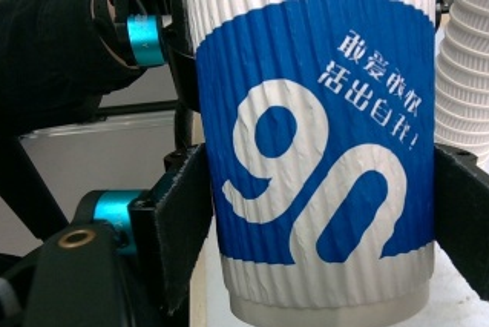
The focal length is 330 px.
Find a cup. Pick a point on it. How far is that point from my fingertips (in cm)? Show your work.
Where the fingertips would meet: at (316, 203), depth ≈ 11.2 cm
Cup: at (318, 80), depth ≈ 7.6 cm
Ahead = object depth - fingertip depth = 7.6 - 11.2 = -3.6 cm
Right of the fingertips ≈ -0.2 cm
Down from the fingertips ≈ -3.0 cm
Total distance = sqrt(ahead^2 + right^2 + down^2) = sqrt((-3.6)^2 + (-0.2)^2 + (-3.0)^2) = 4.7 cm
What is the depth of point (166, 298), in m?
0.080
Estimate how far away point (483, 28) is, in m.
0.241
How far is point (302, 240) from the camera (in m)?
0.082
